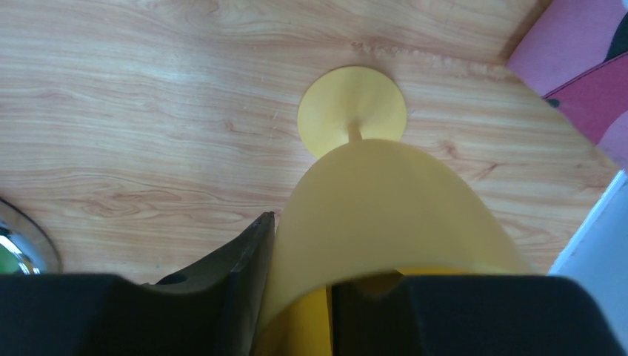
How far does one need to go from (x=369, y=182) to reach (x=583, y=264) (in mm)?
377

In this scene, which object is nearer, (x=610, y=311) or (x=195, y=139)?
(x=195, y=139)

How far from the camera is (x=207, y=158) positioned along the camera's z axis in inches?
9.21

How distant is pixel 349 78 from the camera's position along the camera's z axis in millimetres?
202

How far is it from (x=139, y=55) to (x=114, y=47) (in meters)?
0.015

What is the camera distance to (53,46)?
192mm

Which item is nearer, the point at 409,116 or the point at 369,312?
the point at 369,312

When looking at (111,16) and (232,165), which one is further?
(232,165)

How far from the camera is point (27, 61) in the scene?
7.73 inches

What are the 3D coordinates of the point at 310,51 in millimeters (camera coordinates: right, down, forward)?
(0, -76, 195)

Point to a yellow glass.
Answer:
(386, 201)

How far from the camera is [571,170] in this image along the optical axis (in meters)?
0.244

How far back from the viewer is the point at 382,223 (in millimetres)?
72

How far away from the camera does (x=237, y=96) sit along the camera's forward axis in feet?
0.688

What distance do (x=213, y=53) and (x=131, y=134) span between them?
0.086 meters

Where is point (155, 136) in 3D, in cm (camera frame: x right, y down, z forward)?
(-11.0, -2.8, 22.4)

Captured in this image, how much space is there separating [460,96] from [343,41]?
87 millimetres

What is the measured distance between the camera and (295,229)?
0.286ft
